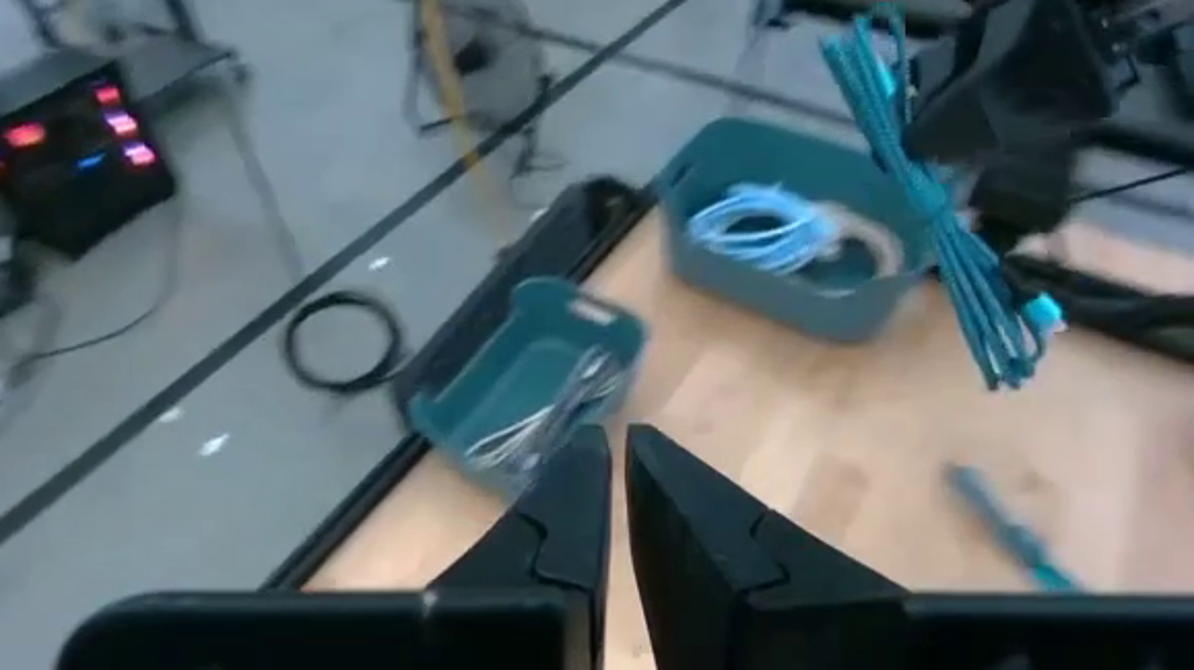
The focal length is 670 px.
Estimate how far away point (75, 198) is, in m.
2.11
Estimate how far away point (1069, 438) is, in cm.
60.2
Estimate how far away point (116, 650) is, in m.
0.04
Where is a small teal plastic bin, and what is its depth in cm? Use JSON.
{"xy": [741, 149], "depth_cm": 78.3}
